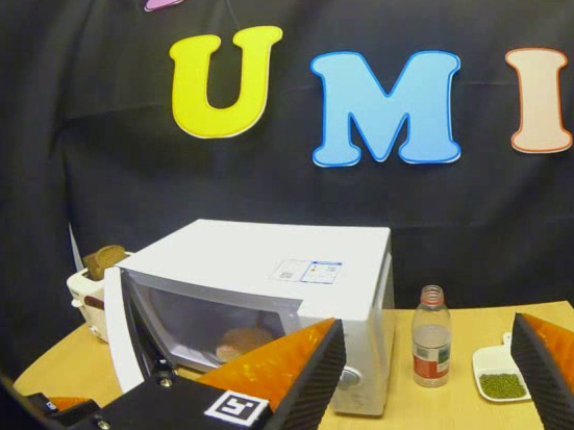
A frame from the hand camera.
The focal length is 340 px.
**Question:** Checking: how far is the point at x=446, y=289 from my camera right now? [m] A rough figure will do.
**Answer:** 0.72 m

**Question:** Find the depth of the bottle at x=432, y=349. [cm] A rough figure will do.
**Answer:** 40 cm

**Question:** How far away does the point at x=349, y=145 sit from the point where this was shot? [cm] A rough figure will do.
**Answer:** 72 cm

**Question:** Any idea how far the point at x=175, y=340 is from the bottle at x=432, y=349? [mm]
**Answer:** 427 mm

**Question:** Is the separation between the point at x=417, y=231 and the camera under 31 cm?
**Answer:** no

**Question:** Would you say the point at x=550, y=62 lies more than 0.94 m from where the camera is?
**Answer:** no

